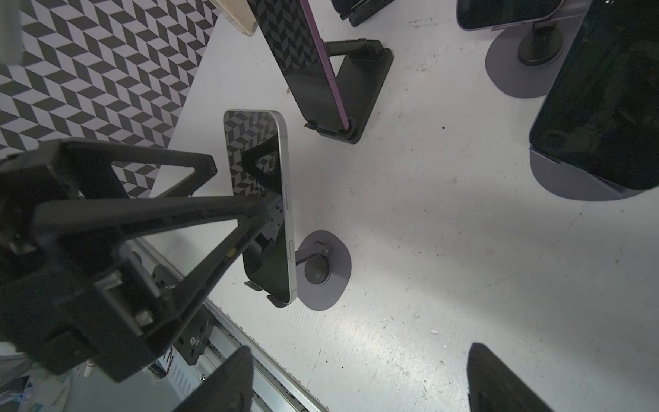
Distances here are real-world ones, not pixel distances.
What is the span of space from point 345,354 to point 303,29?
0.284 m

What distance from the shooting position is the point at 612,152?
0.423ft

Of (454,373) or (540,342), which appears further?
(454,373)

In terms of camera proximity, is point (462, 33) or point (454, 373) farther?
point (462, 33)

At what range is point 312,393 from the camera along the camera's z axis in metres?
0.256

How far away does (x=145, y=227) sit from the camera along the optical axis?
10.3cm

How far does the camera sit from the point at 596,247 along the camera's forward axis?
0.165 meters

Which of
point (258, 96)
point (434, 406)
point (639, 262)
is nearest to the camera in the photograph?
point (639, 262)

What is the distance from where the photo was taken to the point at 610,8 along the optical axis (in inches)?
4.21

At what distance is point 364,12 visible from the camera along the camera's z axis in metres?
0.331

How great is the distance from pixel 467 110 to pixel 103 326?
0.960 feet

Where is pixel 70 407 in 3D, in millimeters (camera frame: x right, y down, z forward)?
(-519, 380, 525)

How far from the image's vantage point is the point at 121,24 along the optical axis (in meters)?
0.529

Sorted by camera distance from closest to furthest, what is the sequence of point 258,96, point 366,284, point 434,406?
point 434,406 → point 366,284 → point 258,96

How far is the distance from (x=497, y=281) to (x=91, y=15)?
2.417 ft

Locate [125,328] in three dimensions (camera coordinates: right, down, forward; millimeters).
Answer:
(-78, 44, 100)

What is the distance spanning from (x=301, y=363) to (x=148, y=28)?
0.663 meters

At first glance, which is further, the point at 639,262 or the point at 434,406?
the point at 434,406

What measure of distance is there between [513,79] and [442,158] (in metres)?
0.089

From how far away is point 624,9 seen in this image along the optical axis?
0.104 metres

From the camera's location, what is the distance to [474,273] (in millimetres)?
203

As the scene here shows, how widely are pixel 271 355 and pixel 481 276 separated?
0.810 feet

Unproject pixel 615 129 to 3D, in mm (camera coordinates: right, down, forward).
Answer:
(152, -39, 123)
